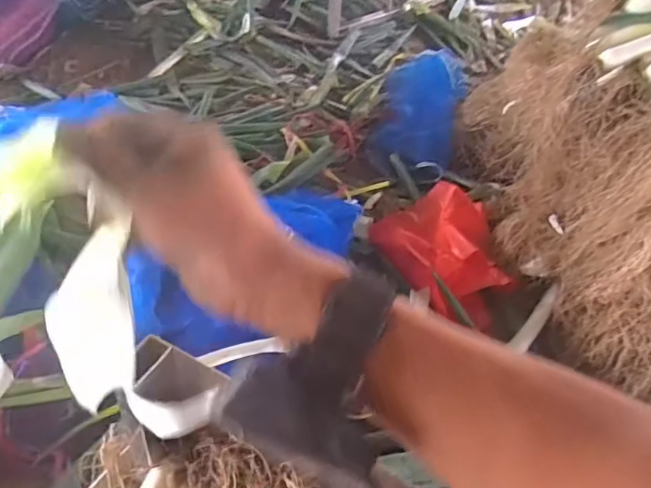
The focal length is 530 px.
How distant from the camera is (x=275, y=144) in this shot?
104.9 centimetres

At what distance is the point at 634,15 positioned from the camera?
2.828 feet

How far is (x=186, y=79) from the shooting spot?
1251mm

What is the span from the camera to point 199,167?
9.65 inches

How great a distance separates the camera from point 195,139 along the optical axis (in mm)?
256

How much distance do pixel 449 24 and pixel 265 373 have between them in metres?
1.49

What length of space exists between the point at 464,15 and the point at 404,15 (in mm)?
194

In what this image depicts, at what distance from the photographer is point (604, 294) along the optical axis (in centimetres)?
70.0

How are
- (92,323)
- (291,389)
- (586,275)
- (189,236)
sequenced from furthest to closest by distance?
(586,275), (92,323), (189,236), (291,389)

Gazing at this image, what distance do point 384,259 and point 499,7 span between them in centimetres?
120.7

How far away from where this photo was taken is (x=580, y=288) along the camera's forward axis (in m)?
0.74

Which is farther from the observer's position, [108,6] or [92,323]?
[108,6]

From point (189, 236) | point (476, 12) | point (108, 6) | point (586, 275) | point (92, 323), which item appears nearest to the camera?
point (189, 236)

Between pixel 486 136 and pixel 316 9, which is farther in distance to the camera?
pixel 316 9

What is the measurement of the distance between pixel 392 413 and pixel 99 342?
0.17 meters

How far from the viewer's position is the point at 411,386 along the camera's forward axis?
234 millimetres

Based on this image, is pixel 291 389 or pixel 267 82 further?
pixel 267 82

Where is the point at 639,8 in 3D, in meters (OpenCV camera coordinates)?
(0.520, -0.390, 0.868)

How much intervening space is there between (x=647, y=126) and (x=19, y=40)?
1317mm

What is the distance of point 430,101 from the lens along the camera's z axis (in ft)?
3.73

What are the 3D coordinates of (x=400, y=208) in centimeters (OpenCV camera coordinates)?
(14.0, -6.6, 98.7)

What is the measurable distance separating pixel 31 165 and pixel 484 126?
0.95 metres

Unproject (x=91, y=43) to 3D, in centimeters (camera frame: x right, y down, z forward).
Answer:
(-58.4, -50.1, 134.8)
